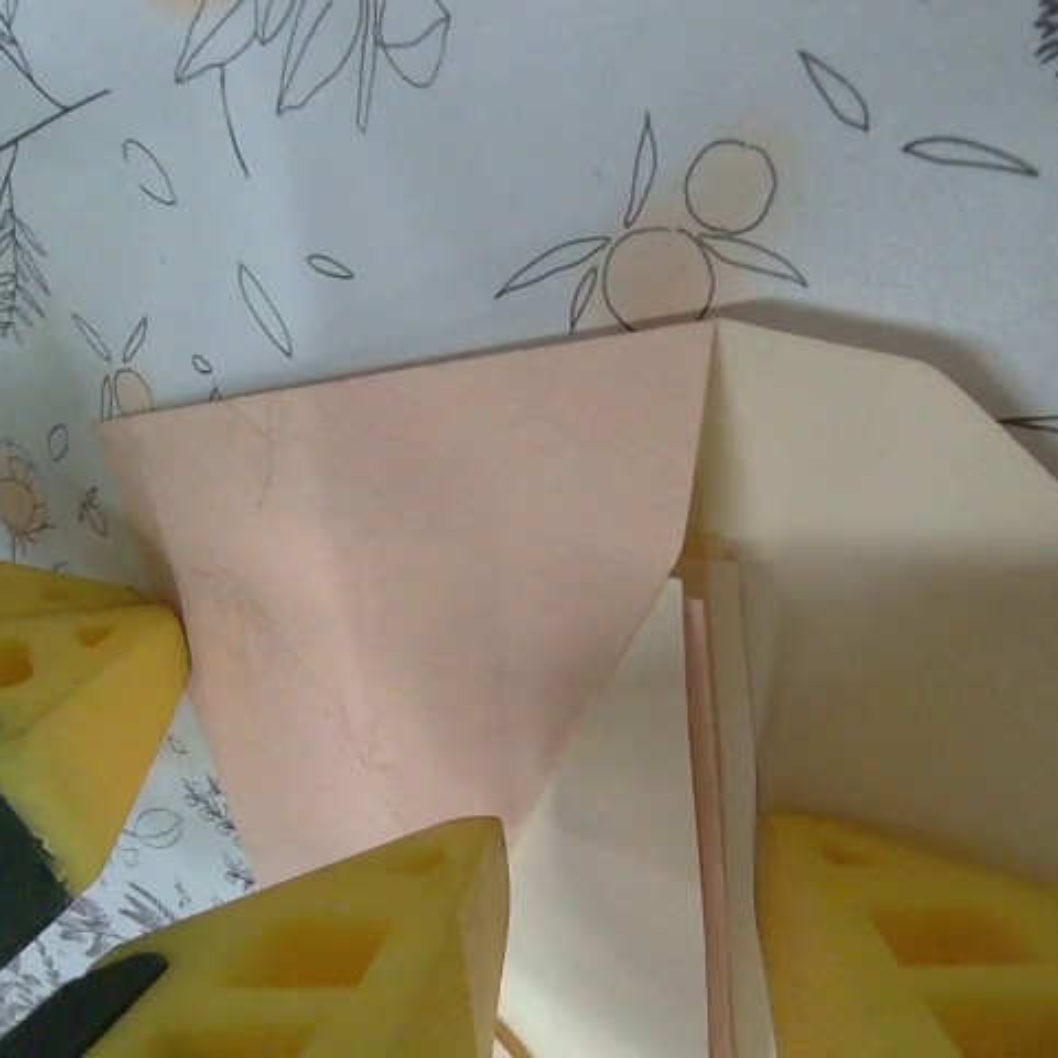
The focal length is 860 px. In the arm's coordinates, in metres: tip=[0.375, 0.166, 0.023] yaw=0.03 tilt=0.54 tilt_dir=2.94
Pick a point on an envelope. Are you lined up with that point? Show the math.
Envelope: at (417, 596)
Spot straight below the gripper: (657, 826)
Offset right in the image ≈ -0.033 m
Offset up in the image ≈ 0.021 m
Image right, in the arm's axes = (cos(yaw), sin(yaw)) = (cos(0.03), sin(0.03)) = (1.000, 0.030)
Image up, in the arm's axes = (-sin(yaw), cos(yaw)) = (-0.030, 1.000)
Move = offset right × image right + offset up × image up = -0.033 × (1.000, 0.030) + 0.021 × (-0.030, 1.000) = (-0.034, 0.020) m
Target = tip + move = (0.375, 0.166) + (-0.034, 0.020) = (0.341, 0.186) m
Length of the move = √((-0.034)² + 0.020²) = 0.039 m
Lined up (within 0.02 m)? 0.039 ≥ 0.02, so no
